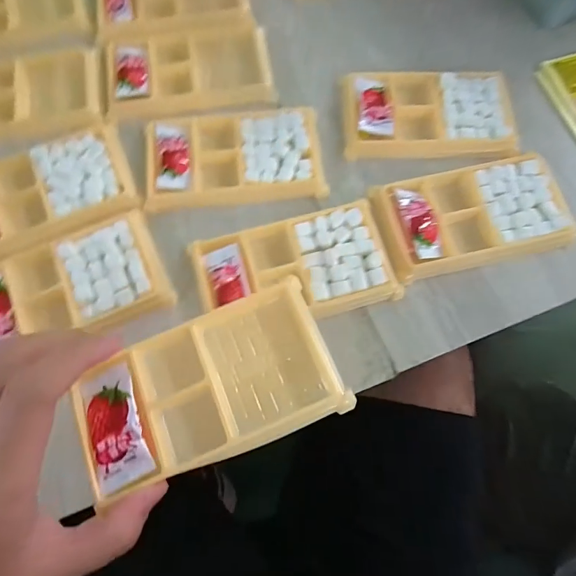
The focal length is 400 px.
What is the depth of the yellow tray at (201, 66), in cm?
32.6
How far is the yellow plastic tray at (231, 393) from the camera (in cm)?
20.7
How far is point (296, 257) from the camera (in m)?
0.27
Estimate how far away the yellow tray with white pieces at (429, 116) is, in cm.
31.5
